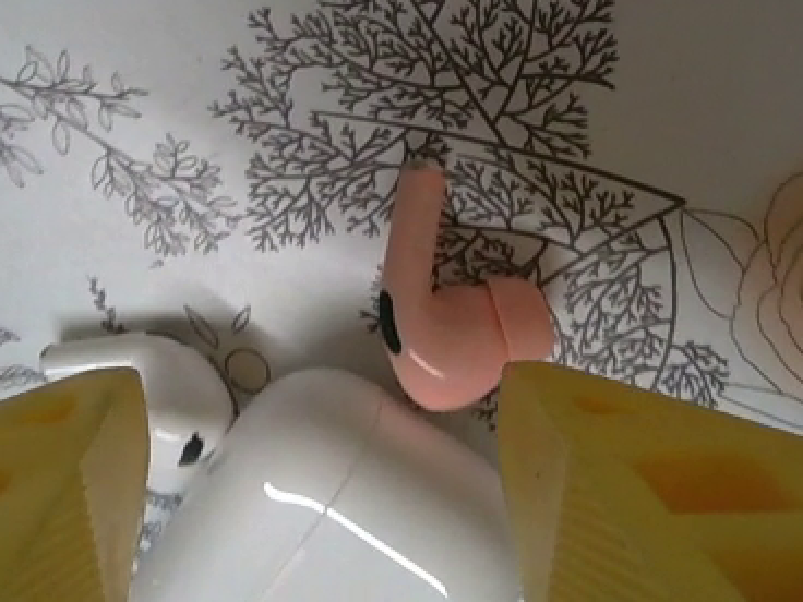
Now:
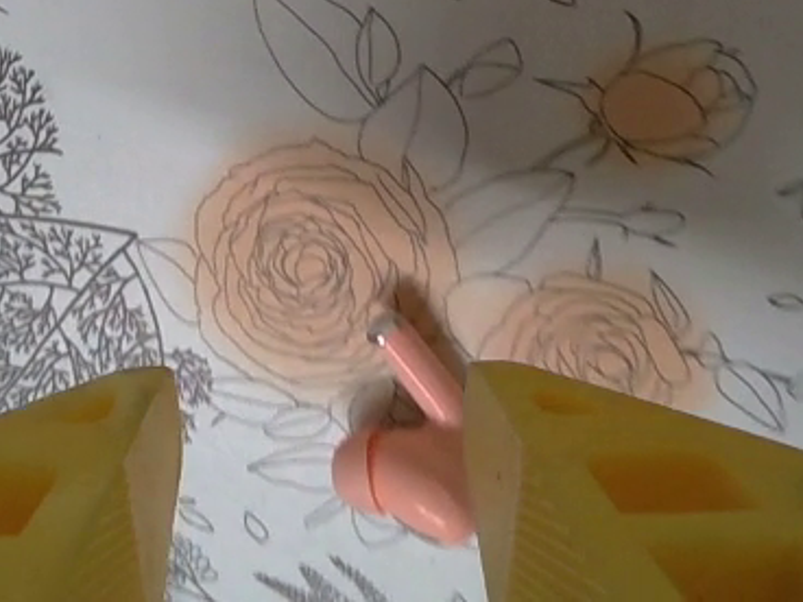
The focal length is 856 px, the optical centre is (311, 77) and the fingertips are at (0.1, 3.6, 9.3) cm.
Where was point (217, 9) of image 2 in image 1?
out of view
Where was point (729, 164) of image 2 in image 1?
out of view
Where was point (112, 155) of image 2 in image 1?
[683, 103]
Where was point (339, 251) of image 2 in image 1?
out of view
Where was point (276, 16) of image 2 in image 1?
out of view
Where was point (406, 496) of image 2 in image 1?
out of view
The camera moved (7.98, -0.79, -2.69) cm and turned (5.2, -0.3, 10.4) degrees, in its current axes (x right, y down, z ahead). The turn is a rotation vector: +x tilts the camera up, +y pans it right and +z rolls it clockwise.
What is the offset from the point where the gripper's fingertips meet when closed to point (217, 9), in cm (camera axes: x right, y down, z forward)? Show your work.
Match in image 1: out of view, so can't triangulate
Depth ~ 12.6 cm
Right of the camera = (x - centre x) * depth / focal length = (217 - 311) * 12.6 / 856 = -1.4 cm
Down from the camera = (y - centre y) * depth / focal length = (9 - 77) * 12.6 / 856 = -1.0 cm
From the fingertips = (right, down, depth) - fingertips = (-1.4, -1.0, 12.6) - (0.1, 3.6, 9.3) = (-1.5, -4.6, 3.3) cm
Would the fingertips close on that exact spot? no
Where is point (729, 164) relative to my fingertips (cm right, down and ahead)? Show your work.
Match in image 1: out of view, so can't triangulate
Depth ~ 11.4 cm
Right of the camera = (x - centre x) * depth / focal length = (729 - 311) * 11.4 / 856 = 5.6 cm
Down from the camera = (y - centre y) * depth / focal length = (164 - 77) * 11.4 / 856 = 1.2 cm
From the fingertips = (right, down, depth) - fingertips = (5.6, 1.2, 11.4) - (0.1, 3.6, 9.3) = (5.5, -2.4, 2.1) cm
Would the fingertips close on that exact spot? no
